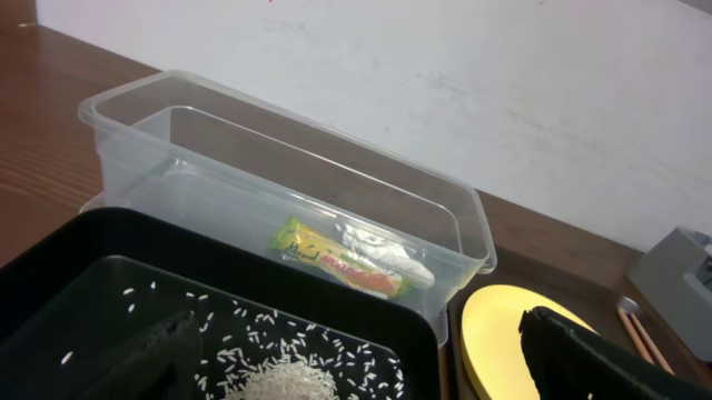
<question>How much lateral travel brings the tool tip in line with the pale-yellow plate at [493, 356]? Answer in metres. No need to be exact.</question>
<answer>0.12 m to the right</answer>
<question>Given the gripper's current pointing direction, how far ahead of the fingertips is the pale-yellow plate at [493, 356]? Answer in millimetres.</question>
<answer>156 mm</answer>
